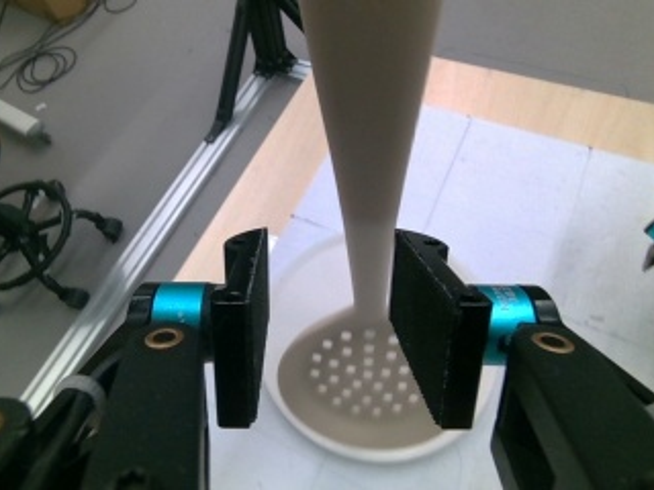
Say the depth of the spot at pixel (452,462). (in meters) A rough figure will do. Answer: 0.35 m
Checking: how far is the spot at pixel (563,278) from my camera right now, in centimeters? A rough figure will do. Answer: 42 cm
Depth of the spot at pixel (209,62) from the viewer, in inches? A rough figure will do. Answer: 61 in
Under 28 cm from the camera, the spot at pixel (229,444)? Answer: No
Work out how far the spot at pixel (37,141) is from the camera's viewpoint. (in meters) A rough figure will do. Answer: 1.42 m
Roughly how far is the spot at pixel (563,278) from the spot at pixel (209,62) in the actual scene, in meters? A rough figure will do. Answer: 1.45 m
